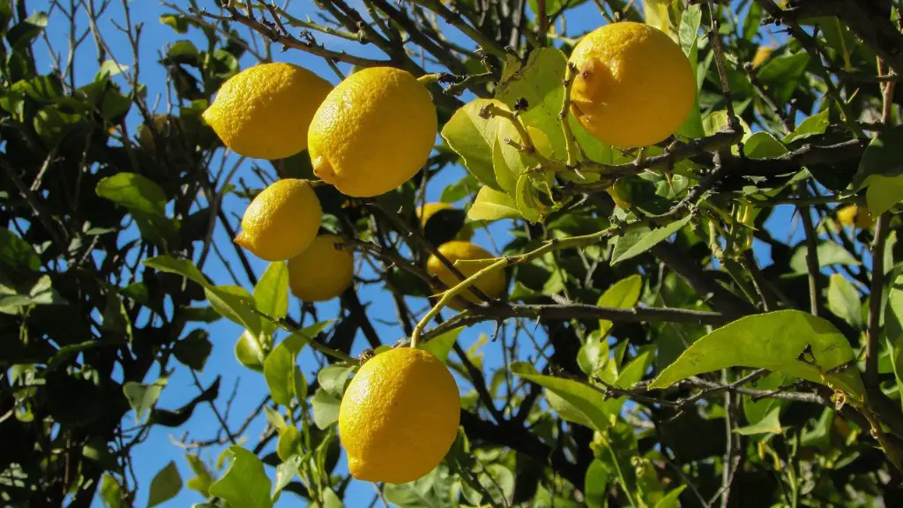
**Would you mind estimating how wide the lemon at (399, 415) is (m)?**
0.063 m

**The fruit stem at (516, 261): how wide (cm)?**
0.5 cm

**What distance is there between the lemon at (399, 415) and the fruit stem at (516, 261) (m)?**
0.118 m

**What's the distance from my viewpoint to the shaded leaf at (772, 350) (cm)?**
71.4 cm

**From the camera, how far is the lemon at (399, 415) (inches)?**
27.8 in

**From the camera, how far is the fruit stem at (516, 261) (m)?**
0.761 m

